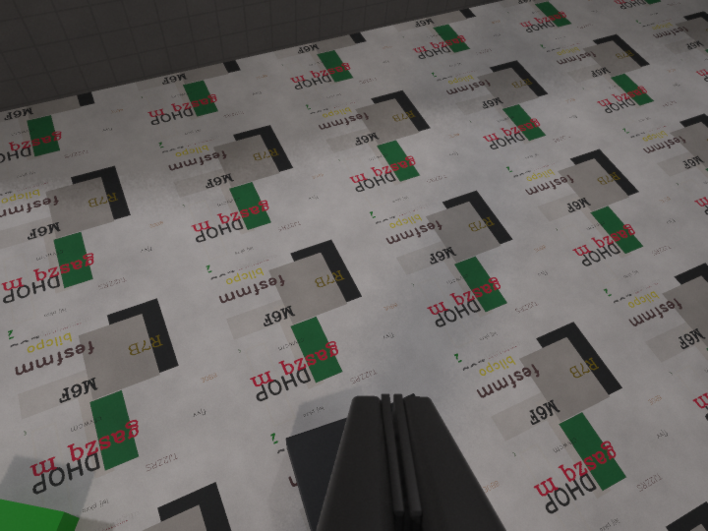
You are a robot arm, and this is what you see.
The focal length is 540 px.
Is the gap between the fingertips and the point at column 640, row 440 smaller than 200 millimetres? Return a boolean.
false
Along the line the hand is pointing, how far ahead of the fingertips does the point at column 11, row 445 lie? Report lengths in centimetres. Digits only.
24.2
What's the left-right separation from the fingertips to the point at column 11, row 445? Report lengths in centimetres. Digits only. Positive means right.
-26.6
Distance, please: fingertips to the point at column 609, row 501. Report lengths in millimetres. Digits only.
376
